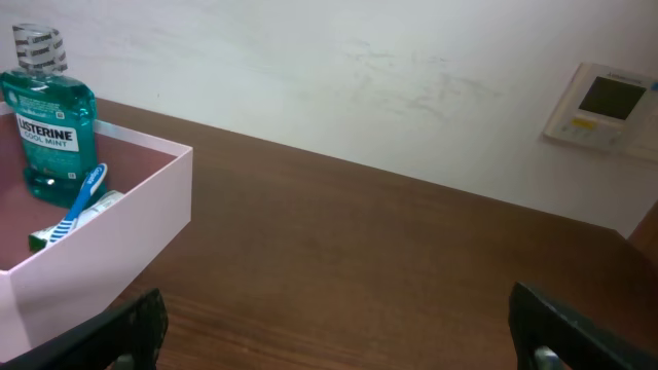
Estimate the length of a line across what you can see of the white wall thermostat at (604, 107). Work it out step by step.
True size ≈ 14.0 cm
Opposite edges: (562, 97), (647, 119)
Size in the image = √((647 - 562)² + (119 - 97)²) = 88 px
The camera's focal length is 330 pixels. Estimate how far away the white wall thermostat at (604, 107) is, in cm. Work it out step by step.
Depth = focal length · true size / size in the image = 330 · 14.0 / 88 = 52.5 cm
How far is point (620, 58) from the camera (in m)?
0.503
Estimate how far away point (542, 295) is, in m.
0.079
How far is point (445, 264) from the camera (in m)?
0.414
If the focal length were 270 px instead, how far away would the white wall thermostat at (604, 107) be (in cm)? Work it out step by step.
Depth = focal length · true size / size in the image = 270 · 14.0 / 88 = 43.0 cm
